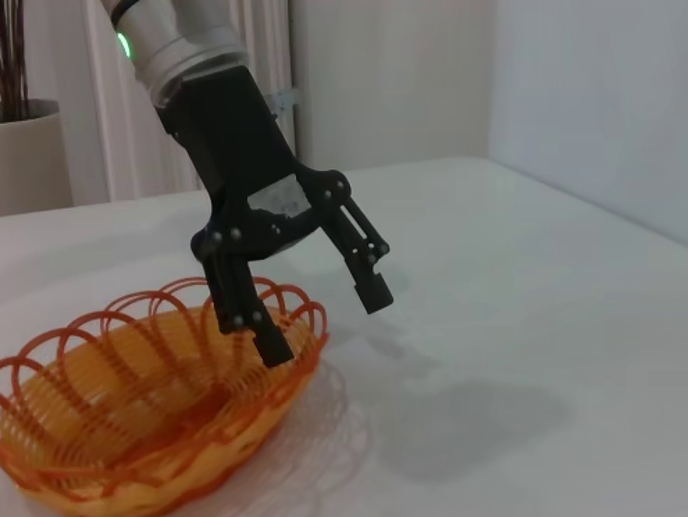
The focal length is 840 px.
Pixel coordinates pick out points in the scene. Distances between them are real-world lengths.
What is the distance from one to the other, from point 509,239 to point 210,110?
336 millimetres

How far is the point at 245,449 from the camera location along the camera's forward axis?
0.364 m

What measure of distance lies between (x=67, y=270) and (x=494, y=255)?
0.996 feet

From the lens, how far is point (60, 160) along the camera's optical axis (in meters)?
1.969

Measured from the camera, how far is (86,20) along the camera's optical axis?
5.646 feet

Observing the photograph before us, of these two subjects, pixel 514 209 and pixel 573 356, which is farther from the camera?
pixel 514 209

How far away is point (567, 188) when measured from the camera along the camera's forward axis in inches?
29.18

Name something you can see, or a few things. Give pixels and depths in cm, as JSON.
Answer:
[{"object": "basket", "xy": [100, 425], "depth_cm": 39.1}]

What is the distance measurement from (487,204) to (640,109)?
0.144 m

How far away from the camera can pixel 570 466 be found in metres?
0.371

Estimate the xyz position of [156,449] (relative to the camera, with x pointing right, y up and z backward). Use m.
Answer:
(-0.085, -0.087, -0.386)

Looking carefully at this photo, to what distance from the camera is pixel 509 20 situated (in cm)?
79.3

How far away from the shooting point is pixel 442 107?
1271 millimetres

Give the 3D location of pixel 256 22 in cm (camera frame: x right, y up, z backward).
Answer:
(-19.1, 51.5, -183.7)

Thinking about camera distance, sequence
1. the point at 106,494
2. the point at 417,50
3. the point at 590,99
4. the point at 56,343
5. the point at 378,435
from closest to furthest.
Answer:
the point at 106,494
the point at 378,435
the point at 56,343
the point at 590,99
the point at 417,50

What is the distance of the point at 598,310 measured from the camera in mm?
516

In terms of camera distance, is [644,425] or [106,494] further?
[644,425]

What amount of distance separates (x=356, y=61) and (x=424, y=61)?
29.7 centimetres
